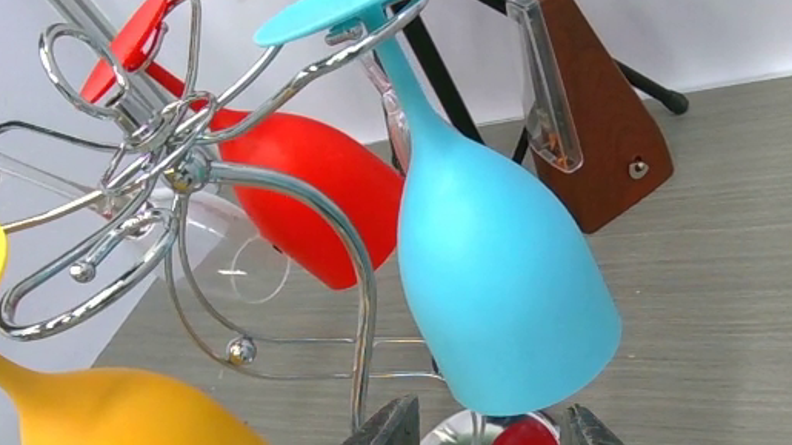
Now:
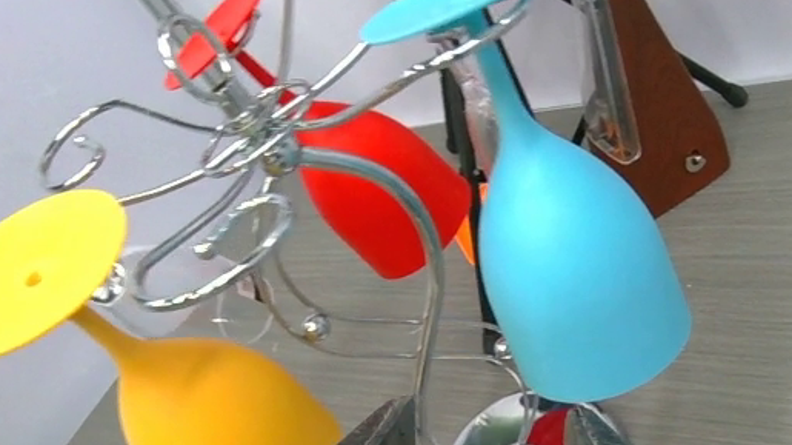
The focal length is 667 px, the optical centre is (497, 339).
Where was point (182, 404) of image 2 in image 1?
[89, 439]
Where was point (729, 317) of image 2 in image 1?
[678, 322]
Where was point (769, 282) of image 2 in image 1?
[715, 285]
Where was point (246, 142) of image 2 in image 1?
[147, 159]
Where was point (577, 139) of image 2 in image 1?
[521, 149]
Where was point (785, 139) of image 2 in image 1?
[725, 143]
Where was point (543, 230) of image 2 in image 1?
[464, 237]
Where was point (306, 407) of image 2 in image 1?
[232, 435]
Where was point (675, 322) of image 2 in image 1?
[610, 328]
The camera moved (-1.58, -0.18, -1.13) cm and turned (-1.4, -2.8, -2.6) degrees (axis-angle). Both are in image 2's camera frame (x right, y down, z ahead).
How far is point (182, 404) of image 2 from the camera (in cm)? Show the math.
Same point in image 1: (89, 439)
Lens distortion: small
Corrected for the turn = (89, 439) rotated by (1.4, 2.8, 2.6) degrees = (130, 403)
Parallax in x = 130 - 182 = -52 px
Pixels from centre = 130 - 497 = -367 px
Depth = (focal length · move right - pixels from centre · move ahead) / parallax = (667 · (-1.58) - (-367) · (-1.13)) / (-52) = (-1053.86 - 414.71) / (-52) = -1468.57 / (-52) = 28.2 cm
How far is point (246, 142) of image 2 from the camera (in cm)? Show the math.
Same point in image 1: (147, 159)
Lens distortion: small
Corrected for the turn = (147, 159) rotated by (1.4, 2.8, 2.6) degrees = (194, 131)
Parallax in x = 194 - 246 = -52 px
Pixels from centre = 194 - 497 = -303 px
Depth = (focal length · move right - pixels from centre · move ahead) / parallax = (667 · (-1.58) - (-303) · (-1.13)) / (-52) = (-1053.86 - 342.39) / (-52) = -1396.25 / (-52) = 26.9 cm
